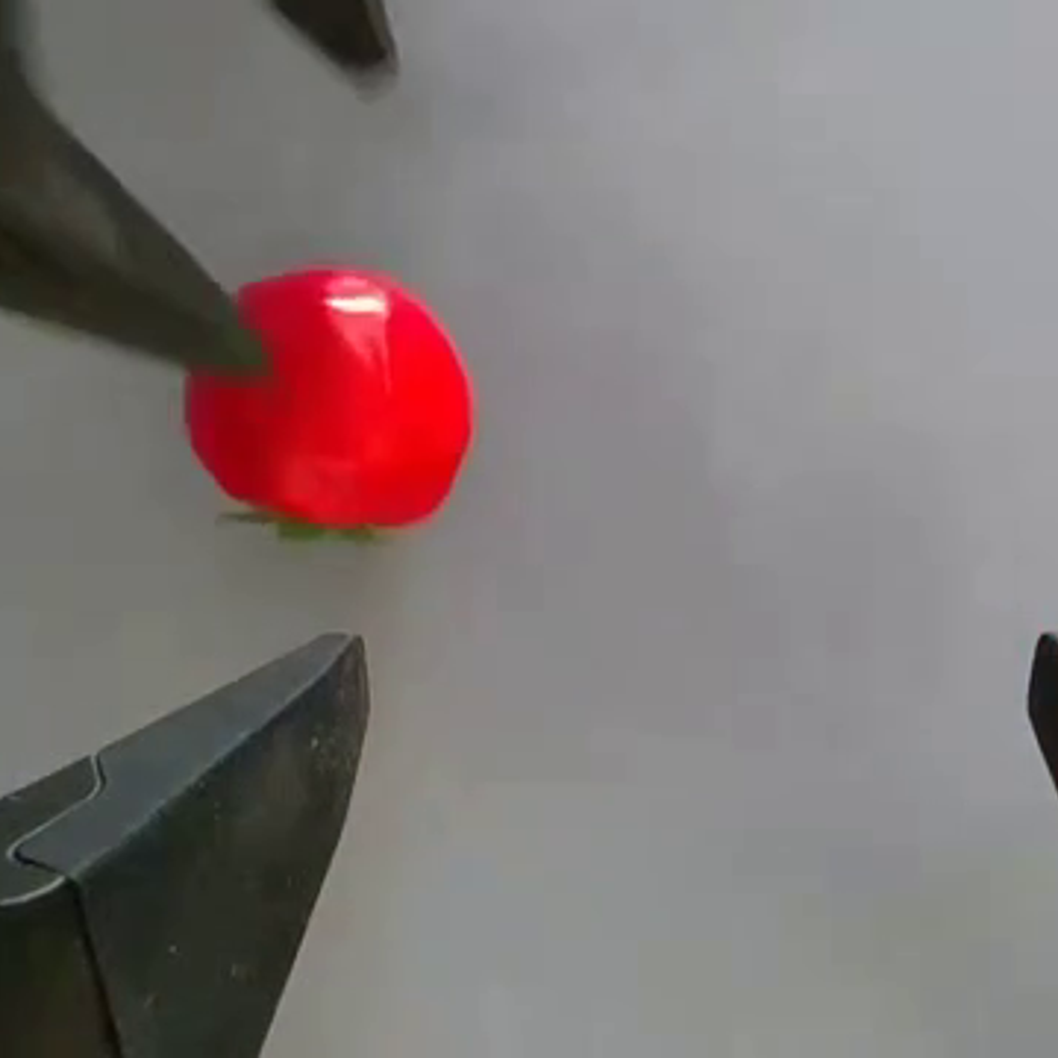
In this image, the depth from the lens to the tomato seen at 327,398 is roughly 8.1 inches.
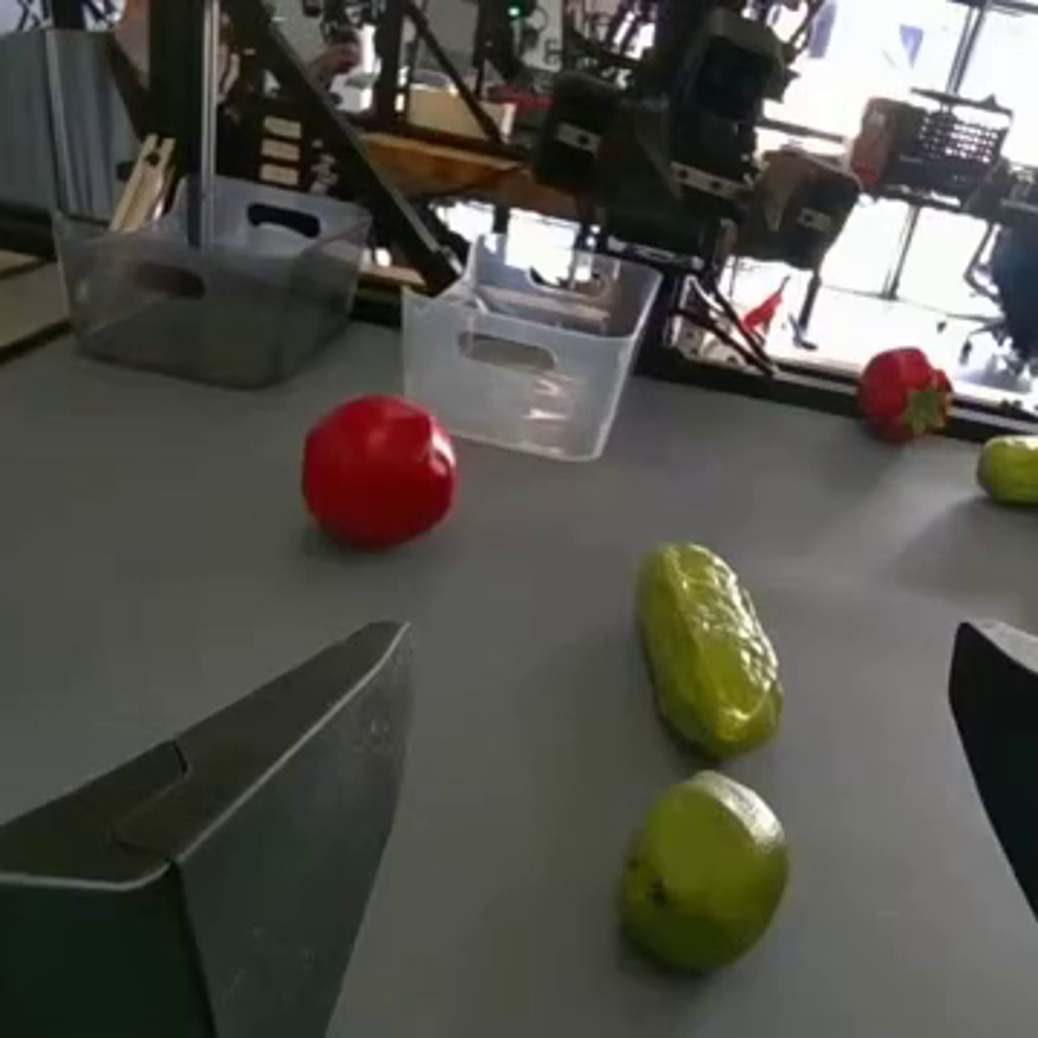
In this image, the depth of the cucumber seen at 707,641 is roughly 13.8 inches.
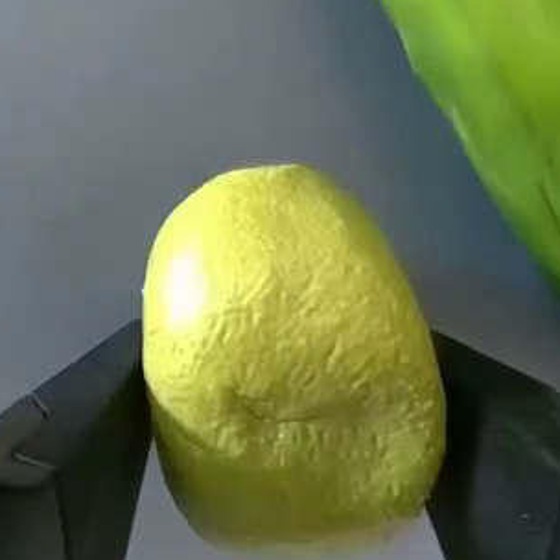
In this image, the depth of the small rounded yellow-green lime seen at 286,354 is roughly 2.9 inches.
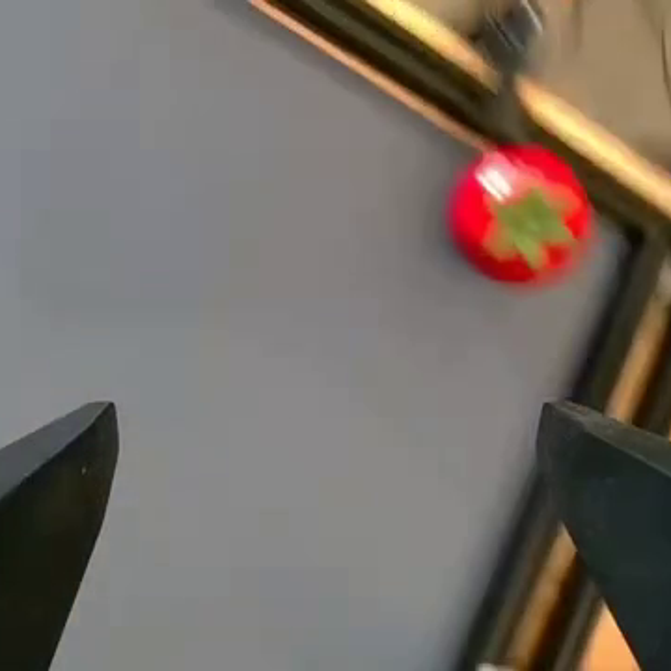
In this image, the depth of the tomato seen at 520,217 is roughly 12.1 inches.
